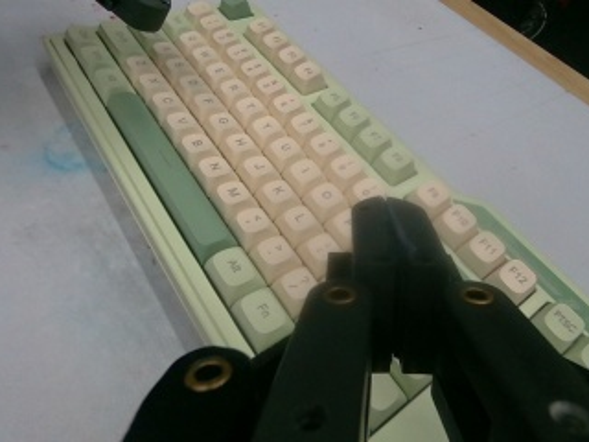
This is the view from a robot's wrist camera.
In a per-half count of items, which half's total, right or left, does the long green spacebar add to? -> left
For a grab at the centre of this view, which way would the grab be too far relative to the long green spacebar, right or left? -> right
